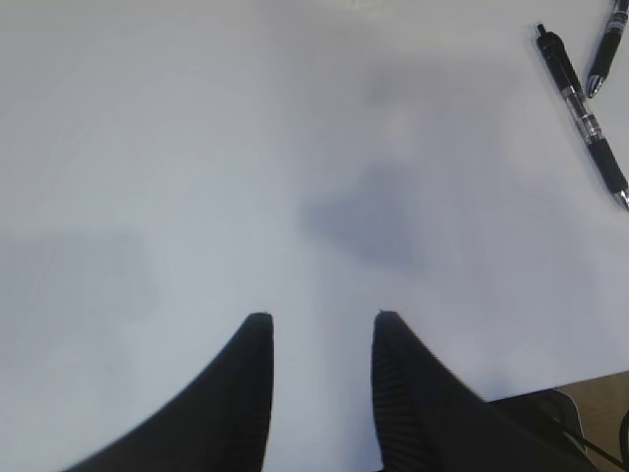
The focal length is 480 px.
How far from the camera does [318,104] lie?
0.331 metres

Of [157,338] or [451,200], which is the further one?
[451,200]

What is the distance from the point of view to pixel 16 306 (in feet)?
0.958

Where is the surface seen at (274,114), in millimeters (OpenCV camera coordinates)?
(-27, -71, 327)

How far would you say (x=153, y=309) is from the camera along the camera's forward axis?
0.985 feet

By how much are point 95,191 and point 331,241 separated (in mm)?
153

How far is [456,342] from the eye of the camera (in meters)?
0.312

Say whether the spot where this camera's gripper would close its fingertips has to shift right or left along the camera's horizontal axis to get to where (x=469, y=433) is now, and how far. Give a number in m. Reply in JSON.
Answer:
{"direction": "right", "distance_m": 0.020}

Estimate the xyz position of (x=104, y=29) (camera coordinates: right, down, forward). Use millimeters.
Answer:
(-141, -128, 327)

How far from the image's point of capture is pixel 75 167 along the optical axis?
0.309 m

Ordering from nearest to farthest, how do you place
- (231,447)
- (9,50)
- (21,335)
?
1. (231,447)
2. (21,335)
3. (9,50)

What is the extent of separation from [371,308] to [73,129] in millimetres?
224

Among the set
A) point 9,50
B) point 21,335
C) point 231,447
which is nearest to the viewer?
point 231,447

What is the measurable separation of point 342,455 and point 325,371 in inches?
1.98

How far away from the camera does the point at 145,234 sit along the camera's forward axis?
1.007ft

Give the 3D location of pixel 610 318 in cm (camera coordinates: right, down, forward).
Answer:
(19.5, 6.5, 32.2)

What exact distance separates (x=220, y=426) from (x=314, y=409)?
0.243 meters

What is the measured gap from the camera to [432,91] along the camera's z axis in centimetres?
34.0

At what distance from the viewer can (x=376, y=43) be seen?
1.125 ft

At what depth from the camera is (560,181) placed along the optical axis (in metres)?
0.337

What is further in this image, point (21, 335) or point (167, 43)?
point (167, 43)

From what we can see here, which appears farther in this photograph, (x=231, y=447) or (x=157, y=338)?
(x=157, y=338)

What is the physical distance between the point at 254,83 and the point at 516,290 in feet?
0.732

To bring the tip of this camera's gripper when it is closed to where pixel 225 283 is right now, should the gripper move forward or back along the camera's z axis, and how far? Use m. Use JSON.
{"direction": "forward", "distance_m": 0.186}

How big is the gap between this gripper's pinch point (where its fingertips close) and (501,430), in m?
0.056

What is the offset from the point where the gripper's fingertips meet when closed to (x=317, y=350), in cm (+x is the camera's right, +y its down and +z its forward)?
(0.0, 5.1, 18.4)

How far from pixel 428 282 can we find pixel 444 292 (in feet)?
0.039
